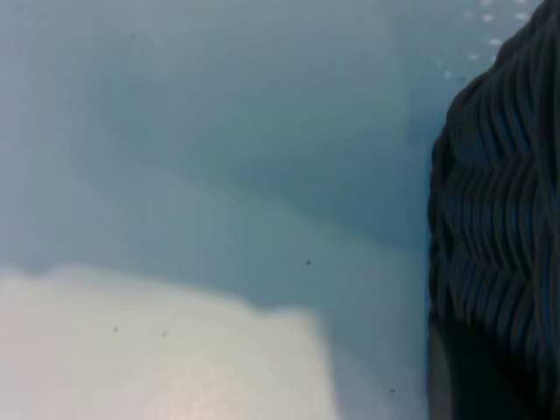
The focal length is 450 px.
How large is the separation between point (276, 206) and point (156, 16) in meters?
0.06

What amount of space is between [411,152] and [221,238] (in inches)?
2.51

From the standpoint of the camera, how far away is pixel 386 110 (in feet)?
0.46

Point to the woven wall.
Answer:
(499, 220)

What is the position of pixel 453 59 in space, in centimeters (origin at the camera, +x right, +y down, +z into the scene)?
(5.3, -4.4, 14.3)

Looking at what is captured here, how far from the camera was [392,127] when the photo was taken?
0.457ft

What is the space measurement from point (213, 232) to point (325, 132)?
4.4 centimetres

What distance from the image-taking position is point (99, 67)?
11.9 centimetres

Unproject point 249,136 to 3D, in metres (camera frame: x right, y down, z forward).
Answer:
(-0.010, -0.018, 0.130)

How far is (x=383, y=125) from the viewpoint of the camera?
0.14 meters

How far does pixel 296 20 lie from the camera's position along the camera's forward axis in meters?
0.13

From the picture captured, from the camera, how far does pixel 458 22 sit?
14.3 cm

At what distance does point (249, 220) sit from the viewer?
13.1cm

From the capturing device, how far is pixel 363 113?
13.7cm

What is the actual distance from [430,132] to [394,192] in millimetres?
22
